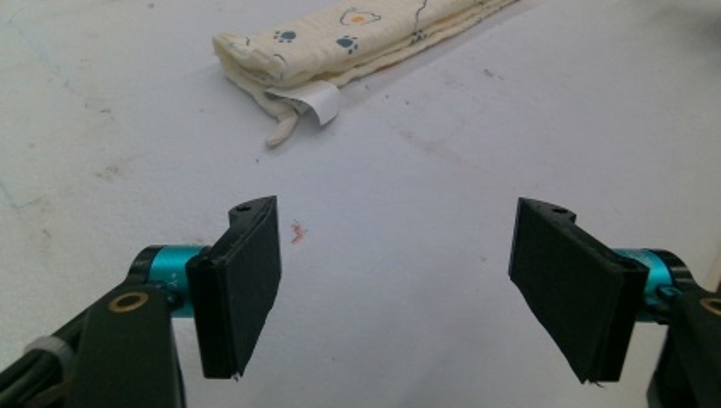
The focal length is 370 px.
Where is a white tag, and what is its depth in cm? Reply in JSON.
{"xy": [317, 96], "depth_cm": 21.6}
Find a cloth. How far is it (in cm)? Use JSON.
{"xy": [356, 38], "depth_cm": 23.7}
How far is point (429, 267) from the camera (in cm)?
16.7
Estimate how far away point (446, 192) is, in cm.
19.5
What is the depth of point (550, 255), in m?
0.086
